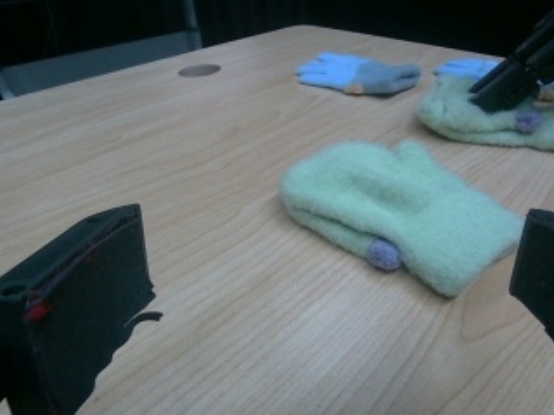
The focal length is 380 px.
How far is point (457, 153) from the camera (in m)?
0.26
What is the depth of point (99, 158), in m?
0.28
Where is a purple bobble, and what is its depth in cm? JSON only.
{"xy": [385, 256], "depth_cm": 16.8}
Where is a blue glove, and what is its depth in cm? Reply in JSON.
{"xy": [352, 73], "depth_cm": 37.2}
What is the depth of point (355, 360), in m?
0.14
